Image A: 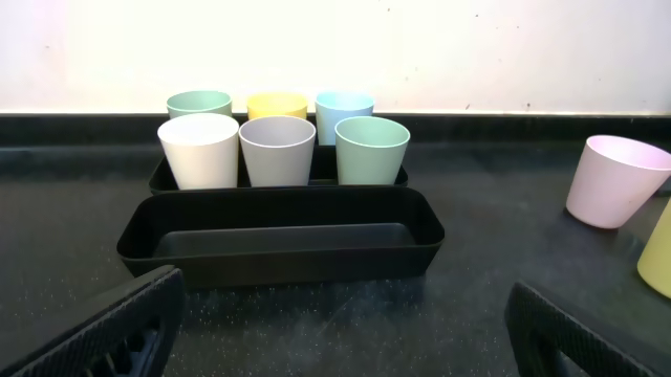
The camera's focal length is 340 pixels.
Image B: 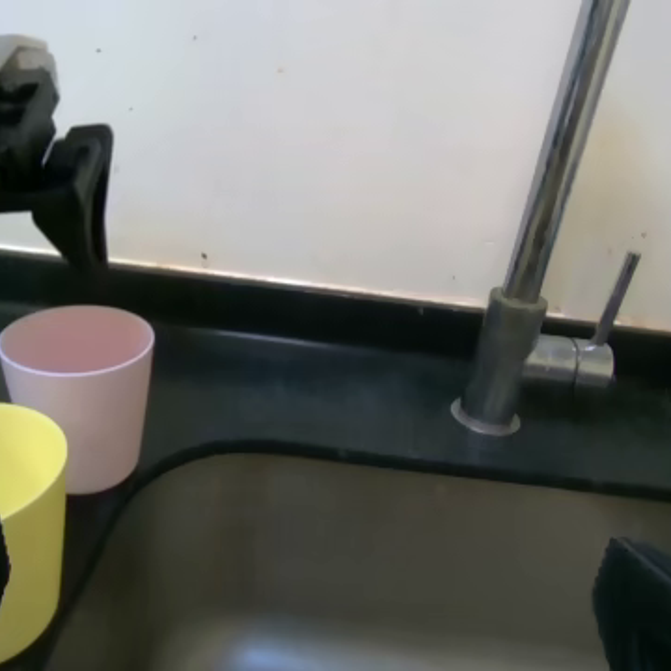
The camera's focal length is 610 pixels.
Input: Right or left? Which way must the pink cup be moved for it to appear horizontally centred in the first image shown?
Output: left
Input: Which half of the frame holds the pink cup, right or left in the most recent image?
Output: left
